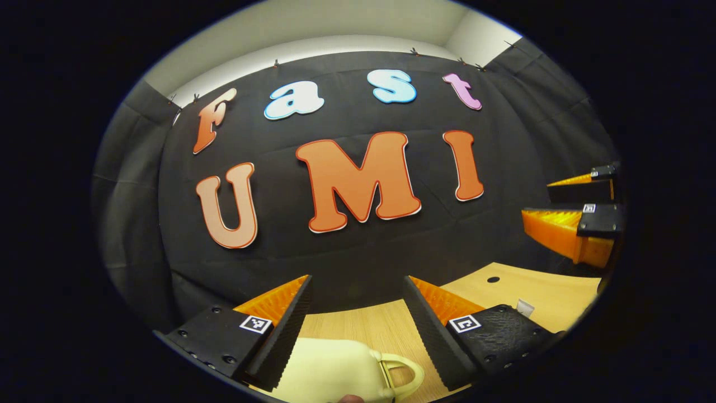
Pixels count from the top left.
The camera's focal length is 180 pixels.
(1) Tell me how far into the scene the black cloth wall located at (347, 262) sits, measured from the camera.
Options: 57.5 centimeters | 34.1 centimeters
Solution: 57.5 centimeters
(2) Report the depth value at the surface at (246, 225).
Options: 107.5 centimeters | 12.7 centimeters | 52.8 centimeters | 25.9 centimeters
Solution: 52.8 centimeters
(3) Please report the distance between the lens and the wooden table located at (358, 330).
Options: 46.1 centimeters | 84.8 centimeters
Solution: 46.1 centimeters
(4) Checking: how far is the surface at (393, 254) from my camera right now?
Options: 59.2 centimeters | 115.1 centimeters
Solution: 59.2 centimeters
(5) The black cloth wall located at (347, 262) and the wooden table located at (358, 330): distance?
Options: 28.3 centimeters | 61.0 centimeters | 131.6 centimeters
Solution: 28.3 centimeters
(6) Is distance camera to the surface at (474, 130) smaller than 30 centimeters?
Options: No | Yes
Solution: No
